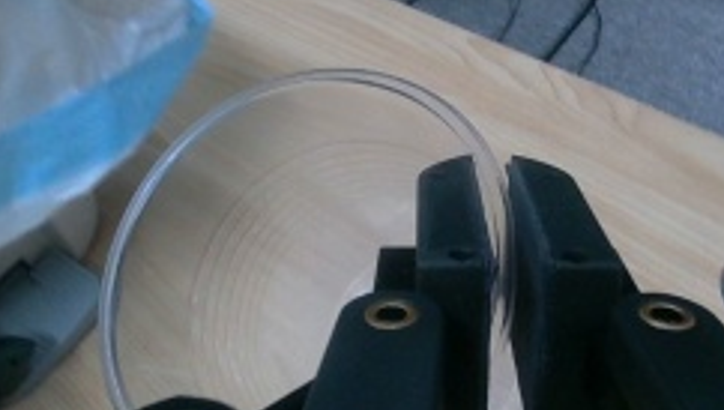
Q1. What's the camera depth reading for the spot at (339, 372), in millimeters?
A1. 65

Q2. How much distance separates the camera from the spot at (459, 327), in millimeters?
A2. 80

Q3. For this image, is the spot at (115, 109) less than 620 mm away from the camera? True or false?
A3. true

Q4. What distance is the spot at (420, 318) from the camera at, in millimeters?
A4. 73

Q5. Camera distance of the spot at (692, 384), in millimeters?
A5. 60

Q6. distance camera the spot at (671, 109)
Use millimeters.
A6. 1155

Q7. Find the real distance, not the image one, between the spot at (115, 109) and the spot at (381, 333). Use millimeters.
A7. 230

